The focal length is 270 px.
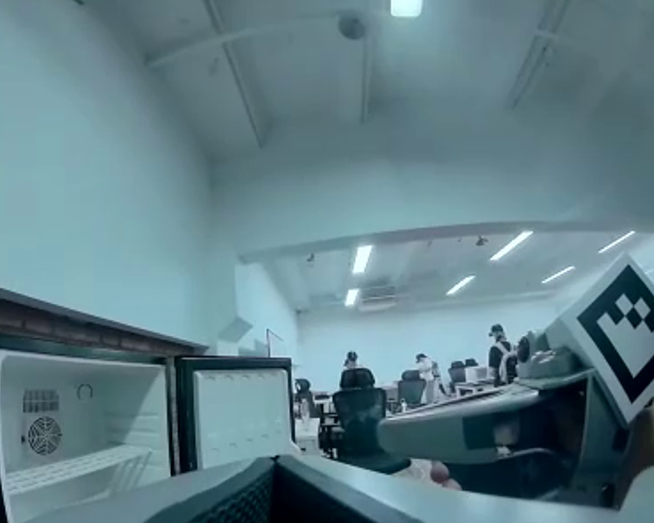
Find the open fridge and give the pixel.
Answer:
(77, 433)

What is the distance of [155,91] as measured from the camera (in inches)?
58.57

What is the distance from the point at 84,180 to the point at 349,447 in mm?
2664

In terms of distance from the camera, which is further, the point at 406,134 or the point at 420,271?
the point at 420,271

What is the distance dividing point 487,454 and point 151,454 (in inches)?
26.28

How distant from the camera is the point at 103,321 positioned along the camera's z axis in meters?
0.79

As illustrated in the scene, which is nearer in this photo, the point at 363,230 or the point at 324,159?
the point at 363,230

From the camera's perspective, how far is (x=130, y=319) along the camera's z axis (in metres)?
0.95

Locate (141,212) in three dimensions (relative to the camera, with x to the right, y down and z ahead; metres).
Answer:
(-0.914, -0.295, 1.183)

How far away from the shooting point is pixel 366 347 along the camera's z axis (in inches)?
188.06

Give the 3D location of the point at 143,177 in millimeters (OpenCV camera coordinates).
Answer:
(-938, -503, 1241)

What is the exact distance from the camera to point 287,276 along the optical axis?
4360 mm

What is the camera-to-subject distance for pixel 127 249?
1019 millimetres

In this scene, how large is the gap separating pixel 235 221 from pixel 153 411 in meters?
1.92

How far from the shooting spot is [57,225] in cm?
64.3

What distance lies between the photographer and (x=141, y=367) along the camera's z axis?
1.457 ft

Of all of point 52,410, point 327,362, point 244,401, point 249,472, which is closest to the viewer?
point 249,472

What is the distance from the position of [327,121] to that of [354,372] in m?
2.49
